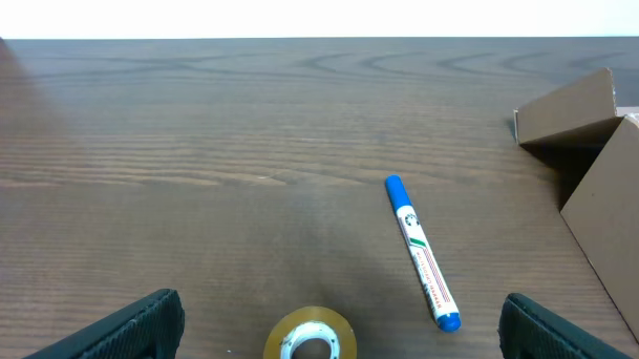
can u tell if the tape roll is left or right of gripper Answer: Left
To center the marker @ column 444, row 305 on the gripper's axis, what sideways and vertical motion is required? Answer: 71 millimeters right and 96 millimeters down
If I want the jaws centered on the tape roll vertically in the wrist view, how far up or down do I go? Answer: 99 millimeters down
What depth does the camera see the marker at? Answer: Approx. 225 millimeters
